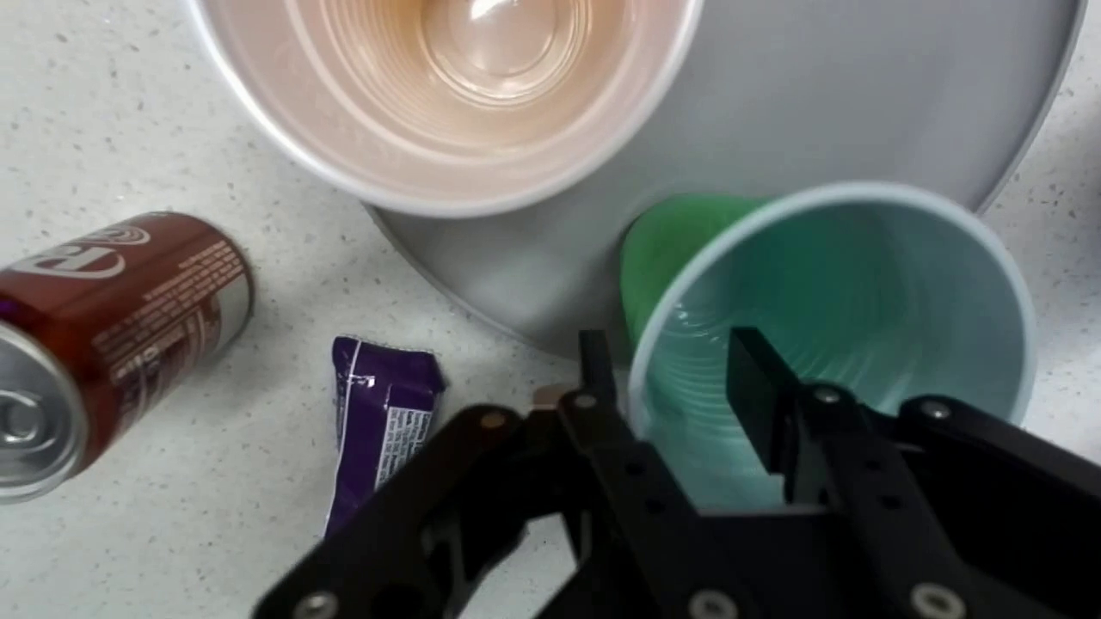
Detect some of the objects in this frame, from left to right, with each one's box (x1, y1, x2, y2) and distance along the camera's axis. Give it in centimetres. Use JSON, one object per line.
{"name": "brown soda can", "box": [0, 212, 254, 502], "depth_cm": 16.4}
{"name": "purple candy bar", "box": [325, 336, 446, 536], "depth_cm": 25.1}
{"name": "gray round plate", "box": [372, 0, 1086, 360], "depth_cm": 23.2}

